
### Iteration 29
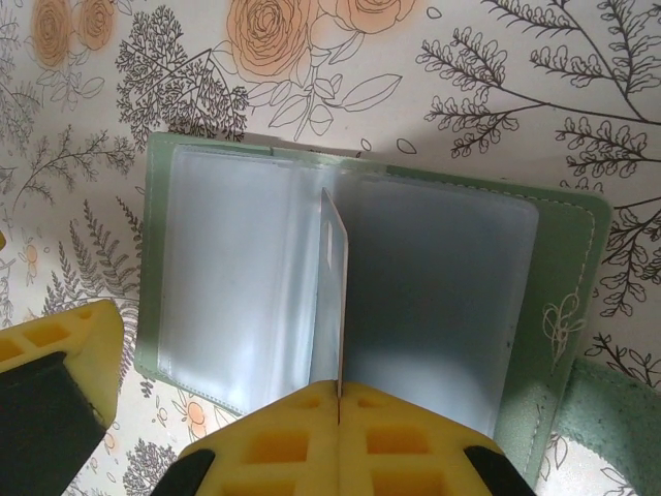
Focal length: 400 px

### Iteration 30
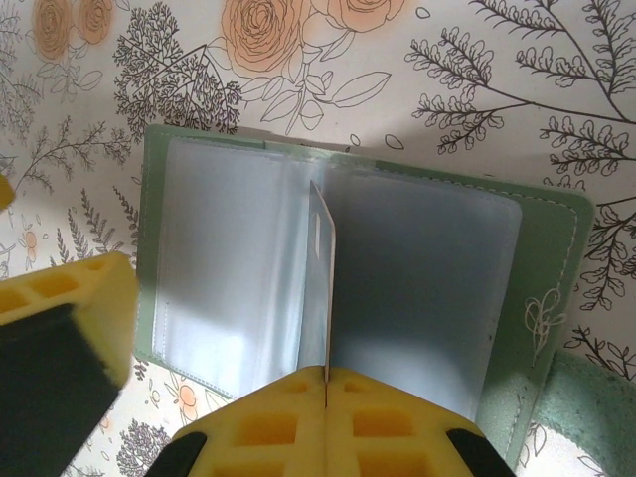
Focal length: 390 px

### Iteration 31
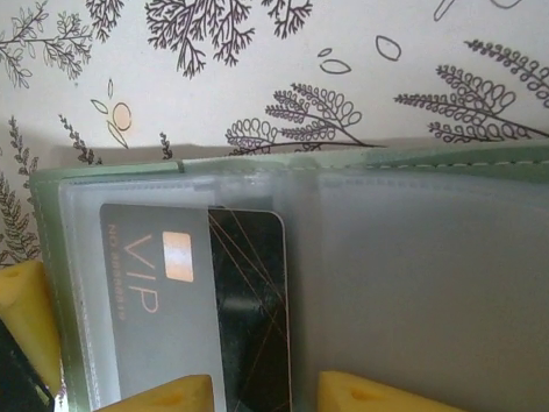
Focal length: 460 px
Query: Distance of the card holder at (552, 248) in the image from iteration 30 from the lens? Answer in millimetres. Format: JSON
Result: {"value_mm": 98}
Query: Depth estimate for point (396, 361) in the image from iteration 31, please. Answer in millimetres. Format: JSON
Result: {"value_mm": 85}
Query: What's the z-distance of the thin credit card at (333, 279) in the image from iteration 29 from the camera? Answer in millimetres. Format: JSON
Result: {"value_mm": 117}
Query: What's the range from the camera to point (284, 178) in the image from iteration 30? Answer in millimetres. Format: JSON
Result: {"value_mm": 135}
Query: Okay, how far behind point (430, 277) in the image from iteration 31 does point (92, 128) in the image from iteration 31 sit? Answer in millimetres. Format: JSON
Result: {"value_mm": 48}
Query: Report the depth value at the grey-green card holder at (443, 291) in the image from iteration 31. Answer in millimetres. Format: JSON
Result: {"value_mm": 78}
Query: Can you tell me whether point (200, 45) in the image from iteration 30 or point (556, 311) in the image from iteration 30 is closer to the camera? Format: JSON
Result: {"value": "point (556, 311) in the image from iteration 30"}
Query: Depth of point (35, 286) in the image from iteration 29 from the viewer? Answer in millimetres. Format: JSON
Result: {"value_mm": 247}
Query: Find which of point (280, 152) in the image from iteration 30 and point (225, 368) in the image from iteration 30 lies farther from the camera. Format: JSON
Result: {"value": "point (225, 368) in the image from iteration 30"}
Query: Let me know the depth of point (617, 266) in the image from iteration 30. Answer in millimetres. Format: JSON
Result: {"value_mm": 93}
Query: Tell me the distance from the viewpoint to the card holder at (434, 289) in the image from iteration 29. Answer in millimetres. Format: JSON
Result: {"value_mm": 114}
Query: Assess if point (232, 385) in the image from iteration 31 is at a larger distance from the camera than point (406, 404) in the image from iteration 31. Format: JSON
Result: {"value": true}
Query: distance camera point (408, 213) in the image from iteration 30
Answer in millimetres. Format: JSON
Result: {"value_mm": 114}
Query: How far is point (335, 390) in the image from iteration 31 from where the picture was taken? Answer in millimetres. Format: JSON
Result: {"value_mm": 80}
